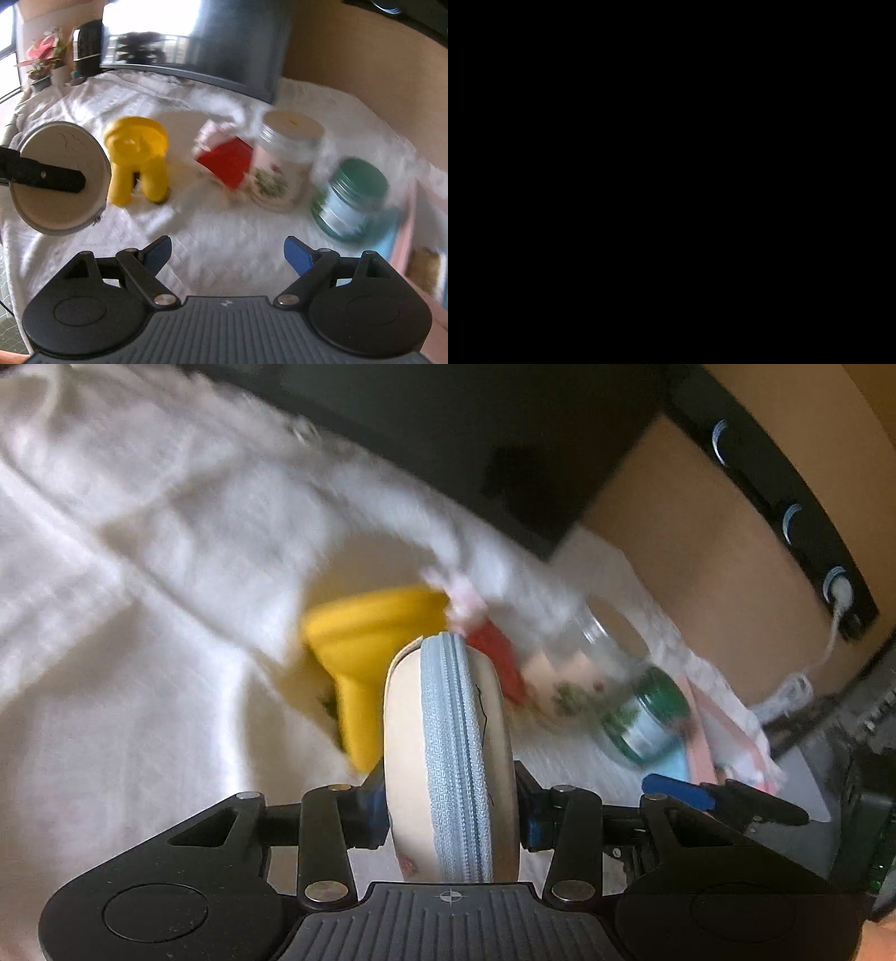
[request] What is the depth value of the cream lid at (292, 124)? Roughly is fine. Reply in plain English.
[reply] About 8 inches from the camera.
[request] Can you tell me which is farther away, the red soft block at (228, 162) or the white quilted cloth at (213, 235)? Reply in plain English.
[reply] the red soft block
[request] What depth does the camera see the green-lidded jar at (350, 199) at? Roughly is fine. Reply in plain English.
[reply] About 7 inches from the camera.
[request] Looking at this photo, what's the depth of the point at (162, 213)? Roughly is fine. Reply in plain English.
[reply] Estimated at 9 inches.
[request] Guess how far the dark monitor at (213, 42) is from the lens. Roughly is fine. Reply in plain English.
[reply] That's 12 inches.
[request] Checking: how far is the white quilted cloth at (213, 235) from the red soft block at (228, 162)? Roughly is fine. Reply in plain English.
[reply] 4 inches or so.
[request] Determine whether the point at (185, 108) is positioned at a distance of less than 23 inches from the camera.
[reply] yes
